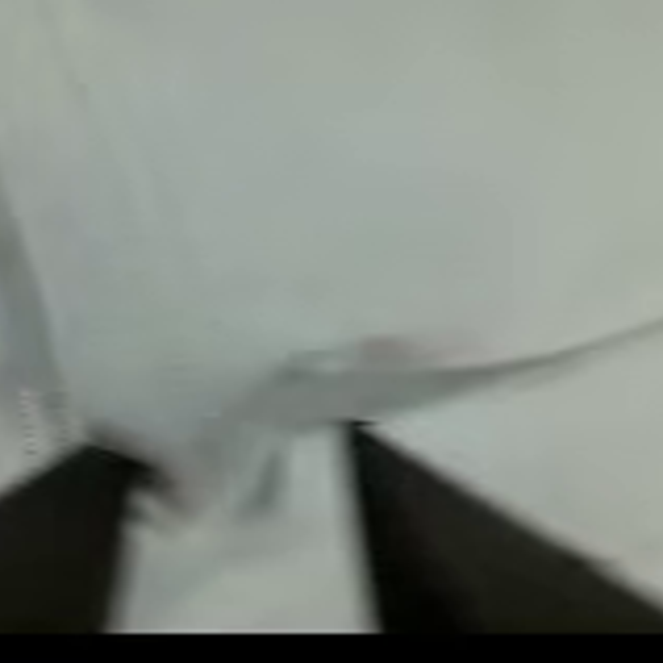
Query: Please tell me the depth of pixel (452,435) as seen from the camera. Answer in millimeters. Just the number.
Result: 235
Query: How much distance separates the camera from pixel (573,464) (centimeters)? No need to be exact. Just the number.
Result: 26
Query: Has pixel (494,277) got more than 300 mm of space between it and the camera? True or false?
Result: False.
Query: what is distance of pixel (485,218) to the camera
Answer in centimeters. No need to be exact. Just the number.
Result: 22
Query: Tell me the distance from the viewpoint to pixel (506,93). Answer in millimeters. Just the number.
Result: 208
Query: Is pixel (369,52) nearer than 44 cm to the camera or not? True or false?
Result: True.
